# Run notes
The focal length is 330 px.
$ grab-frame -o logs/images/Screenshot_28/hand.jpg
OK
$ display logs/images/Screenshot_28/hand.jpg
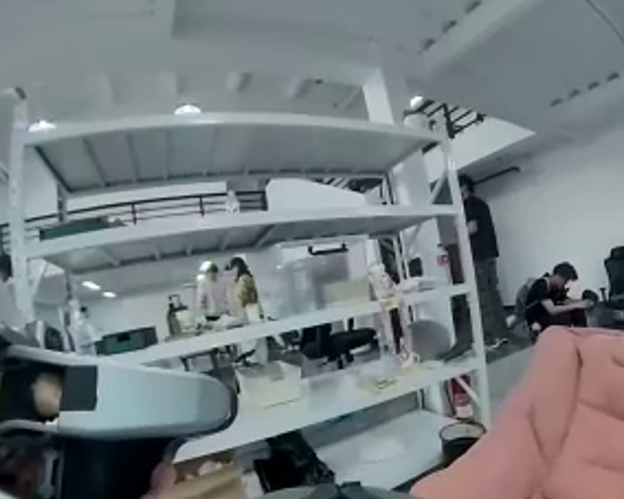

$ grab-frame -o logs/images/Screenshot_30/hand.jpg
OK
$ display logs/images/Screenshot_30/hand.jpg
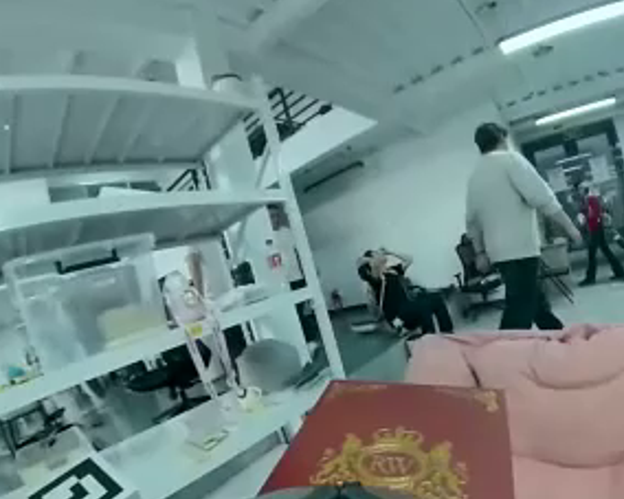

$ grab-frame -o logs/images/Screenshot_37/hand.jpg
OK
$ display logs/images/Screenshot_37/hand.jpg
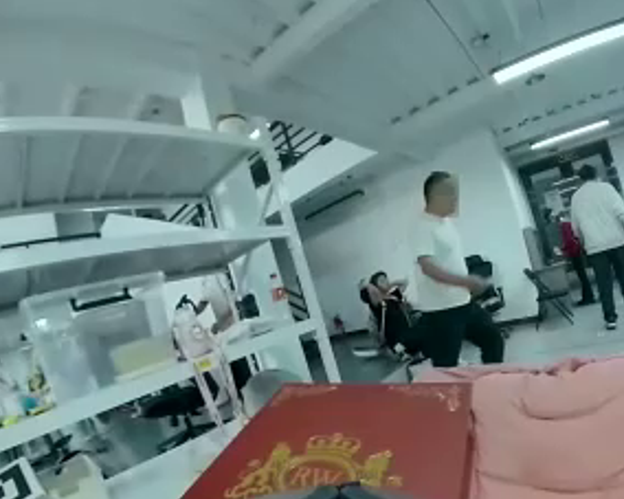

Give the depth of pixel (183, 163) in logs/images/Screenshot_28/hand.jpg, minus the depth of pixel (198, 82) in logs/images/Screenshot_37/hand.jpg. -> -0.36 m.
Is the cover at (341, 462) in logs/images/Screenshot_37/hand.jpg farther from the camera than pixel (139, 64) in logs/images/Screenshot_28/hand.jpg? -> Nope.
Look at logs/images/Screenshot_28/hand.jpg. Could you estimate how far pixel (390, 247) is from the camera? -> 2.24 m.
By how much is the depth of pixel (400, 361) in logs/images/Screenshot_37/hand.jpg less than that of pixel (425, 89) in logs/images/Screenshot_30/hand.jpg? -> 0.54 m.
